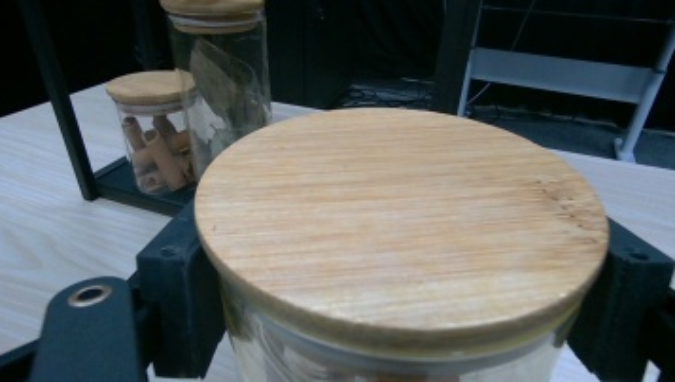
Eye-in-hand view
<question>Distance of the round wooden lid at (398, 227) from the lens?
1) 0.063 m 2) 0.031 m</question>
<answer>1</answer>
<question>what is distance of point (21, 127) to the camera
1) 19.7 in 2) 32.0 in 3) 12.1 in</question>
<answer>1</answer>
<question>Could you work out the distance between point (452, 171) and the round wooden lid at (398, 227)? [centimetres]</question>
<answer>2.1 cm</answer>
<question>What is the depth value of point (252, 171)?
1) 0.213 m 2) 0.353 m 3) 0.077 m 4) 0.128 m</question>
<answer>3</answer>
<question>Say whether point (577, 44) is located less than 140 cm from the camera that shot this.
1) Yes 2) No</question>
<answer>2</answer>
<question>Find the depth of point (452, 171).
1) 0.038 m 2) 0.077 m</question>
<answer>2</answer>
